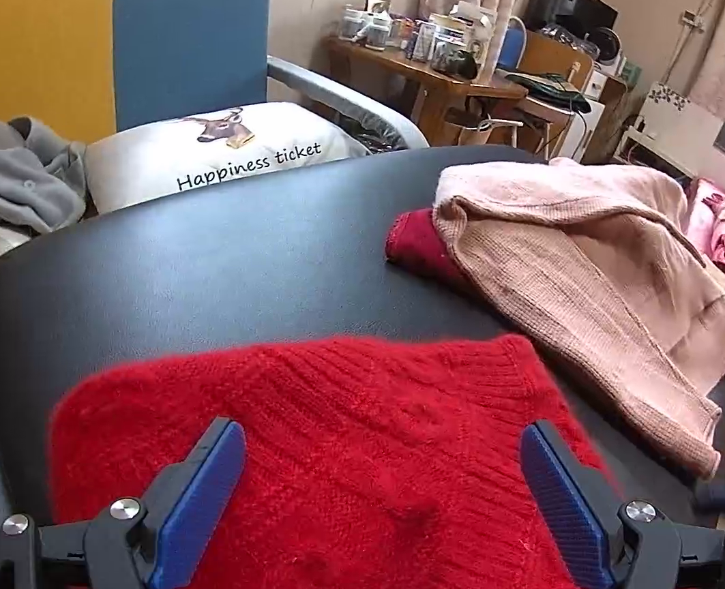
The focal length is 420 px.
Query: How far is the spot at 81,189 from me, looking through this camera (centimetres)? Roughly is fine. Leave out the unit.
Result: 59
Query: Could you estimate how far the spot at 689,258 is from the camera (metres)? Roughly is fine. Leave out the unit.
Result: 0.36
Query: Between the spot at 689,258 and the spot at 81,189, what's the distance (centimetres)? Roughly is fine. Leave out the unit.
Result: 89
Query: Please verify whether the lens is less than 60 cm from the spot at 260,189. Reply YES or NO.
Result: YES
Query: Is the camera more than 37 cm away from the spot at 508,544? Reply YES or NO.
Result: NO
